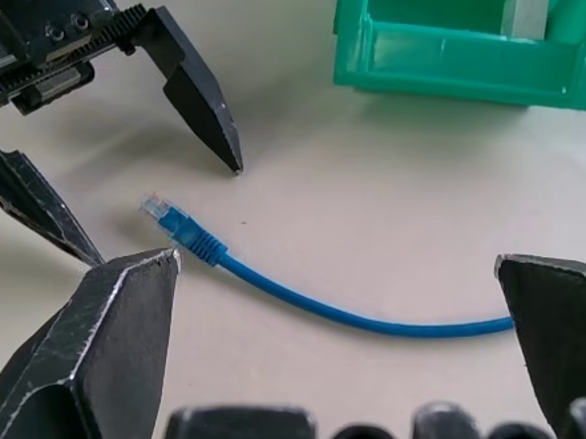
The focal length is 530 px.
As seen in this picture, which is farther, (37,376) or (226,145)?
(226,145)

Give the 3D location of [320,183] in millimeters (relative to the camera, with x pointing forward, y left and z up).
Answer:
(244, -13, 16)

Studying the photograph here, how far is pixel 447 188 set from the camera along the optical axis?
24.2cm

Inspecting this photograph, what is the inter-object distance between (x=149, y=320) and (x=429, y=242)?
6.50 inches

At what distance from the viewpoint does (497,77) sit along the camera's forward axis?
22.7cm

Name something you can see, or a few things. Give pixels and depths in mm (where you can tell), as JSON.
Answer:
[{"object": "blue cable", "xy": [350, 317]}, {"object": "bin", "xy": [468, 59], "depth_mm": 226}, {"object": "bench", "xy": [282, 113]}]

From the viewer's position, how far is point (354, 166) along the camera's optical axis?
0.249 metres

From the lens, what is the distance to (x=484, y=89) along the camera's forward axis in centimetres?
22.9

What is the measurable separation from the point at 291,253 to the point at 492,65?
11.7 cm

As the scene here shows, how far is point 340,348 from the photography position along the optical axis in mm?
198

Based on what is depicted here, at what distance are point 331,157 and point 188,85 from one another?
7.3 cm

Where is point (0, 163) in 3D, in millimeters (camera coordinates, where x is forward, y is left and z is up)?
(192, 105, 20)

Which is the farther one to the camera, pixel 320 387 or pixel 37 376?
pixel 320 387

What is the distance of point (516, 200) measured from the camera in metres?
0.238

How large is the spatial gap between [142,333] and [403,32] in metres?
0.188

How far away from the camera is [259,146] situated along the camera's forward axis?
10.05 inches

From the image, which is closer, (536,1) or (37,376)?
(37,376)

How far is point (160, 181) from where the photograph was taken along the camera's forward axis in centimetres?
24.2
